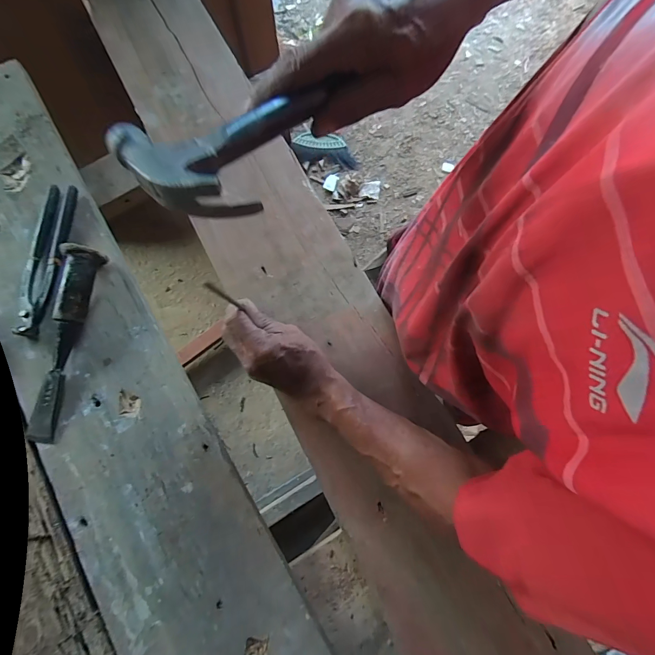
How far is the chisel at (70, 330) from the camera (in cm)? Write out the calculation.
Opposite edges: (85, 246), (48, 443)
Actual size: about 24.6 cm
Size in the image = sqrt((85 - 48)^2 + (443 - 246)^2) = 200 px
Focal length: about 340 px
Depth = focal length * actual size / size in the image = 340 * 24.6 / 200 = 41.8 cm
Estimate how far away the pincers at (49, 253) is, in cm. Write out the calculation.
Opposite edges: (68, 187), (26, 337)
Actual size: about 21.2 cm
Size in the image = sqrt((68 - 26)^2 + (337 - 187)^2) = 156 px
Depth = focal length * actual size / size in the image = 340 * 21.2 / 156 = 46.2 cm
